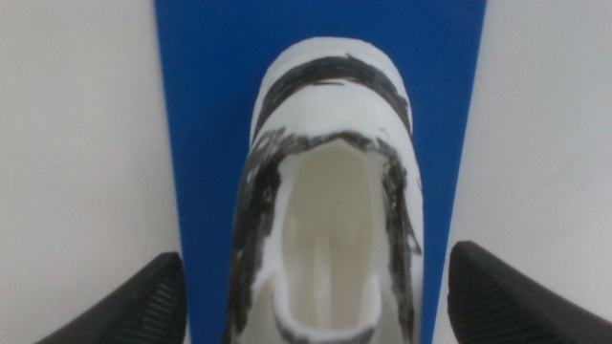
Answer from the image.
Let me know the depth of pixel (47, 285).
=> About 18.3 cm.
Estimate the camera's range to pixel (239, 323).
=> About 8.8 cm.
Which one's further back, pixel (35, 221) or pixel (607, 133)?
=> Pixel (35, 221).
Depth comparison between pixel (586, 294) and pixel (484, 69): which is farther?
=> Pixel (586, 294).
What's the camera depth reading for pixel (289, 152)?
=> About 9.0 cm.
